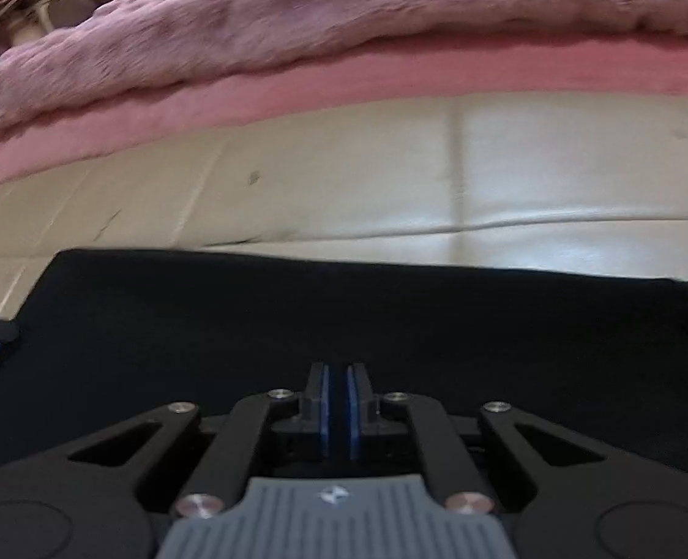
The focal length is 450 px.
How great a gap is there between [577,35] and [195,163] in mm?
364

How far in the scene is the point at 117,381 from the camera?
209 mm

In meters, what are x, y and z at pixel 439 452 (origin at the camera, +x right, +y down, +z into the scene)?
(0.016, 0.029, 0.072)

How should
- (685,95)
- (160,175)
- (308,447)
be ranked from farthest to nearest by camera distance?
(160,175) > (685,95) > (308,447)

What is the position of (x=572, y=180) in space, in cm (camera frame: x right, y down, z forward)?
(13.7, -5.8, 24.6)

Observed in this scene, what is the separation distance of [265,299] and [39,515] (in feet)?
0.569

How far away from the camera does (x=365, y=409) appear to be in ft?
0.327

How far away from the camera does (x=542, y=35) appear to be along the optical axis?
1.113 feet

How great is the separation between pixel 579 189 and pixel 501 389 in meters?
0.145

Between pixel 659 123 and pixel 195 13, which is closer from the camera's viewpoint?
pixel 659 123

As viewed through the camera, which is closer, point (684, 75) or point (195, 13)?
point (684, 75)

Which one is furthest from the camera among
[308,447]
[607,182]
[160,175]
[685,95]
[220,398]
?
[160,175]

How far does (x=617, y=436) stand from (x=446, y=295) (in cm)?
9.7

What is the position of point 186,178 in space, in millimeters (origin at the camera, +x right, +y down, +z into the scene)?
(-132, -84, 363)

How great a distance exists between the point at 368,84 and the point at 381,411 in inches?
13.11

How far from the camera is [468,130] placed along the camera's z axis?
0.300 metres

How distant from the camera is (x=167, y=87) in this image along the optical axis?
463 millimetres

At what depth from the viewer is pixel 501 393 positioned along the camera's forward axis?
161 mm

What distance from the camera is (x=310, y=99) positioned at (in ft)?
1.262

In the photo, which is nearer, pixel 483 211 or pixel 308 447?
pixel 308 447

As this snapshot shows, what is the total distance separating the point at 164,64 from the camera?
1.430ft

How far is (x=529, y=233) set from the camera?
0.232 m

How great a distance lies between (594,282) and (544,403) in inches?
2.74
